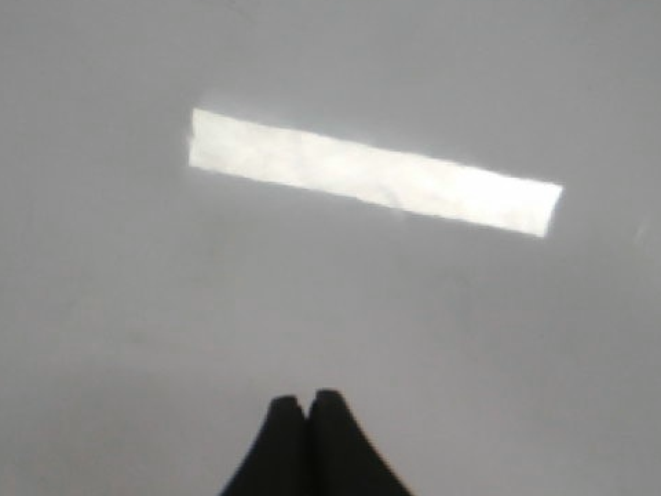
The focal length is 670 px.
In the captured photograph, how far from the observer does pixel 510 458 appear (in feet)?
0.654

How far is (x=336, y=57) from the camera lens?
23.9 cm

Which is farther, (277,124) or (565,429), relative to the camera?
(277,124)

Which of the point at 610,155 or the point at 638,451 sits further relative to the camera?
the point at 610,155

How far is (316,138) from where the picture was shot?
0.228m

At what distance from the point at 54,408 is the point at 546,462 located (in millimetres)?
143

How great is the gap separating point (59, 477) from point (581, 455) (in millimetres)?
150

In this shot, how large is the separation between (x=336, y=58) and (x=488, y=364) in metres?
0.116

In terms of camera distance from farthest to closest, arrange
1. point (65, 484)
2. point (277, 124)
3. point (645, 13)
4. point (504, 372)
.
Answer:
point (645, 13) → point (277, 124) → point (504, 372) → point (65, 484)

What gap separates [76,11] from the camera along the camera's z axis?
0.768 ft

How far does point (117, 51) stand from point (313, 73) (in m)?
0.067

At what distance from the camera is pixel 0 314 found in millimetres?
197

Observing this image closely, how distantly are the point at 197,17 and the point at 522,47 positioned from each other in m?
0.117

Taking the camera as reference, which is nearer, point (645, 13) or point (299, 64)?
point (299, 64)

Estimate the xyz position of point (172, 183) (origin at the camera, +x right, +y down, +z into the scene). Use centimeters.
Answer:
(-5.1, -2.1, 21.6)

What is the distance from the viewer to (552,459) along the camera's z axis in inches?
7.90

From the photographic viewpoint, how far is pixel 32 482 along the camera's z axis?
7.26 inches

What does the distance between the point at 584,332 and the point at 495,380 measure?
0.033 metres

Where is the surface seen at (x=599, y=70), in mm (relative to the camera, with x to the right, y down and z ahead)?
(96, -63, 249)

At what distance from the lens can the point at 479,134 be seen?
235mm

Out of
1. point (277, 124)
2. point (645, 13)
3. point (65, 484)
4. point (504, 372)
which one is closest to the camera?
point (65, 484)

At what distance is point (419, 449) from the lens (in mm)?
197

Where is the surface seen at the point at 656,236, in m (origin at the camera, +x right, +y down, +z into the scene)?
(0.107, -0.004, 0.228)
